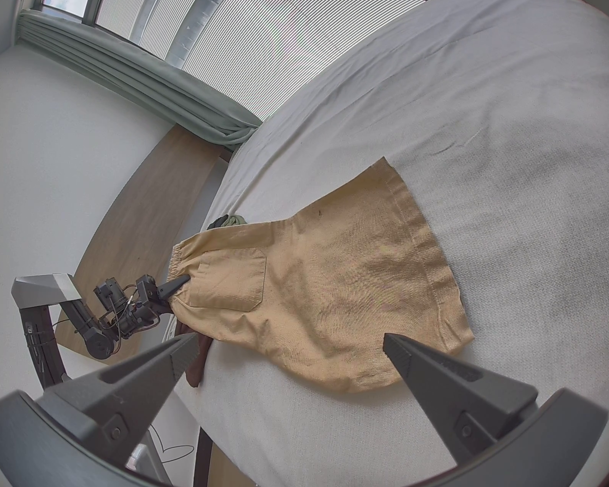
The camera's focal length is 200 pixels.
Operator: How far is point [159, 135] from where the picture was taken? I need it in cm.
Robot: 99.4 cm
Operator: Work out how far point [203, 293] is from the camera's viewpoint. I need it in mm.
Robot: 318 mm
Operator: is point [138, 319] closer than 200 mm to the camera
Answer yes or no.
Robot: No
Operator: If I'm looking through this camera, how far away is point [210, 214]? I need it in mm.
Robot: 930 mm
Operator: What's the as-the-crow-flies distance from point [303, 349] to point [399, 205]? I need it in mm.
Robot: 211 mm
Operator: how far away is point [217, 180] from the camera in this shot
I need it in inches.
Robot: 47.5 in
